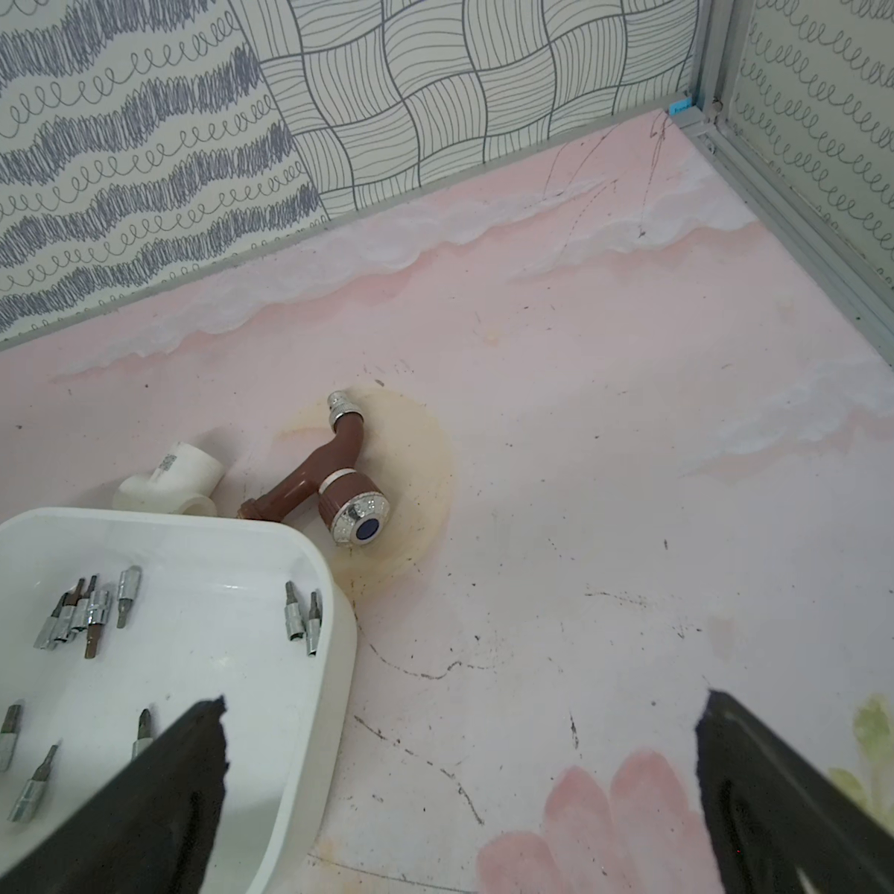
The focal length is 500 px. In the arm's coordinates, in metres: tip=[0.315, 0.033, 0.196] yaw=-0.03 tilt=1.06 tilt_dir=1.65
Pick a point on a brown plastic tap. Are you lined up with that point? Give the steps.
Brown plastic tap: pixel (334, 473)
Where the gripper would land if it went straight down: (532, 767)
Offset right in the picture ≈ -0.106 m
Offset up in the picture ≈ 0.143 m
Picture right, in the arm's axes = (cos(yaw), sin(yaw)) = (cos(-0.03), sin(-0.03)) = (1.000, -0.030)
Picture up, in the arm's axes = (-sin(yaw), cos(yaw)) = (0.030, 1.000)
Move = offset right × picture right + offset up × picture up = -0.106 × (1.000, -0.030) + 0.143 × (0.030, 1.000) = (-0.102, 0.146) m
Goal = tip + move = (0.315, 0.033) + (-0.102, 0.146) = (0.213, 0.179) m
Distance to move = √((-0.102)² + 0.146²) = 0.178 m
Lined up (within 0.02 m)? 0.178 ≥ 0.02, so no
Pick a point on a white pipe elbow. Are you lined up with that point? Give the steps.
White pipe elbow: pixel (171, 480)
Where the gripper would land if it went straight down: (532, 767)
Offset right in the picture ≈ -0.220 m
Offset up in the picture ≈ 0.148 m
Picture right, in the arm's axes = (cos(yaw), sin(yaw)) = (cos(-0.03), sin(-0.03)) = (1.000, -0.030)
Picture up, in the arm's axes = (-sin(yaw), cos(yaw)) = (0.030, 1.000)
Move = offset right × picture right + offset up × picture up = -0.220 × (1.000, -0.030) + 0.148 × (0.030, 1.000) = (-0.216, 0.155) m
Goal = tip + move = (0.315, 0.033) + (-0.216, 0.155) = (0.099, 0.188) m
Distance to move = √((-0.216)² + 0.155²) = 0.266 m
Lined up (within 0.02 m)? 0.266 ≥ 0.02, so no
